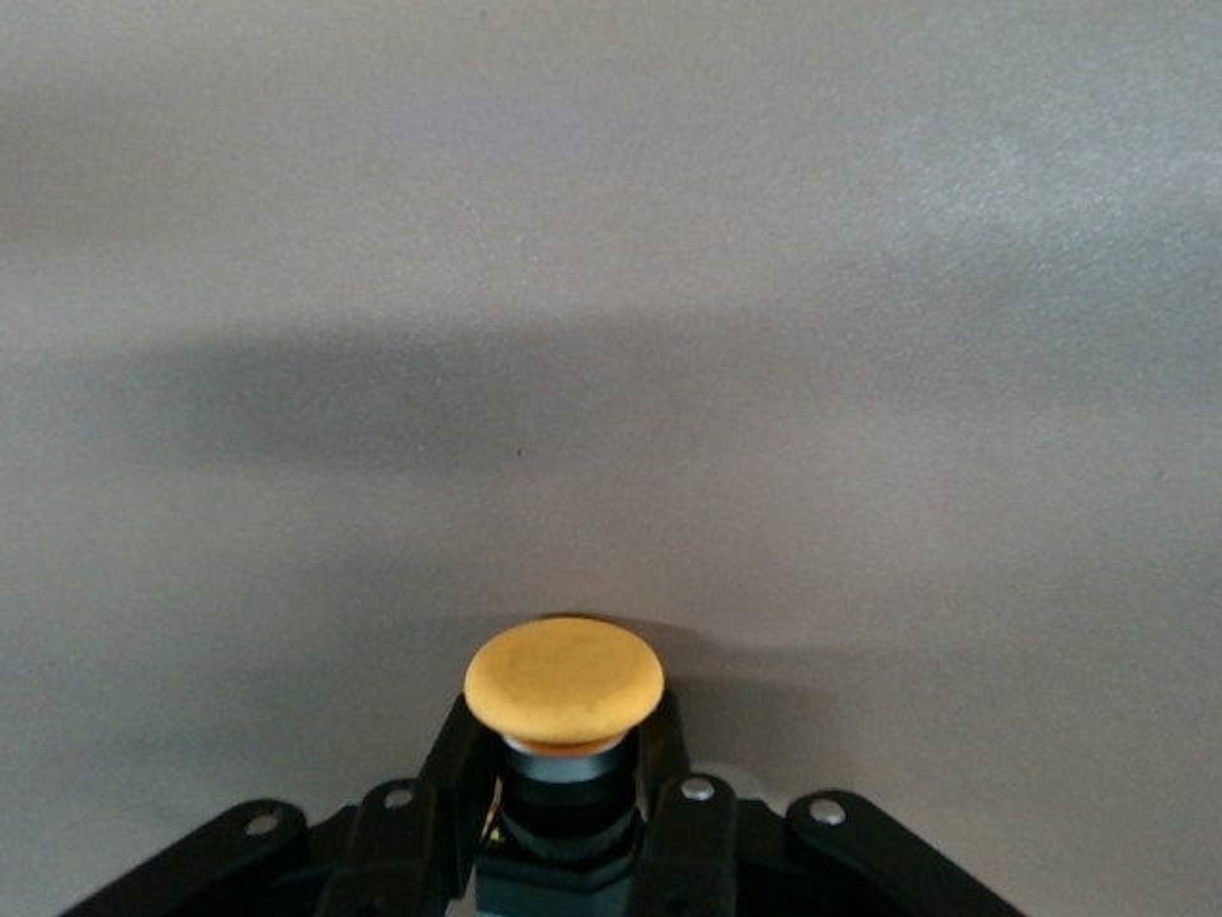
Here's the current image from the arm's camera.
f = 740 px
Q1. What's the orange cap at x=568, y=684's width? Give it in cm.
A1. 3.8 cm.

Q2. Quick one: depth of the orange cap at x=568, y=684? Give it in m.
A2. 0.135 m.

